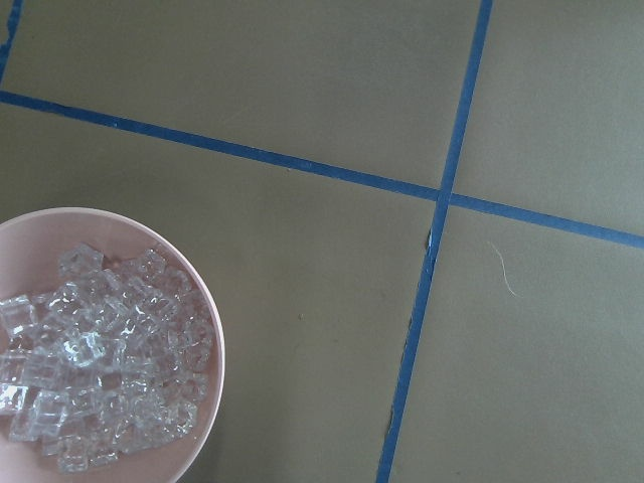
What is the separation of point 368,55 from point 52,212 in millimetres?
280

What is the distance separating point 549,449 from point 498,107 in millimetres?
293

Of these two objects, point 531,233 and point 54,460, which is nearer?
point 54,460

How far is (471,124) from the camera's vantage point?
40.4 cm

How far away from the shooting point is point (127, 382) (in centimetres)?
34.6

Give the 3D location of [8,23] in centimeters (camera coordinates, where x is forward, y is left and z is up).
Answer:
(41.0, 28.0, 19.2)

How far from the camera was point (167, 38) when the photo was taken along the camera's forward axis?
409mm

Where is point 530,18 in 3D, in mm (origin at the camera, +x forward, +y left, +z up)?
(410, -183, 196)

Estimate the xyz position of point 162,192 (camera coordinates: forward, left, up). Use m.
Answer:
(0.400, 0.138, 0.041)

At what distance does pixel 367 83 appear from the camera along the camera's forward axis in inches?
15.99

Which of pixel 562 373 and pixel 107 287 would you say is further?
pixel 562 373

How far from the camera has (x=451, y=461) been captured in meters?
0.385

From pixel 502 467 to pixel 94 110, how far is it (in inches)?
18.15

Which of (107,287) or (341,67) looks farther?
(341,67)

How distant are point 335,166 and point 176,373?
211 millimetres

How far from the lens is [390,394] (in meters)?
0.388

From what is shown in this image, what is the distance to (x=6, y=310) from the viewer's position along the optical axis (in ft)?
1.134

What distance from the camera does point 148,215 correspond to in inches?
15.70

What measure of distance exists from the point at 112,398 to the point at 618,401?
0.408m

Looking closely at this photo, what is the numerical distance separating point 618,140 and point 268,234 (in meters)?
0.314

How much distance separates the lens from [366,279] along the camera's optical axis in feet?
1.295
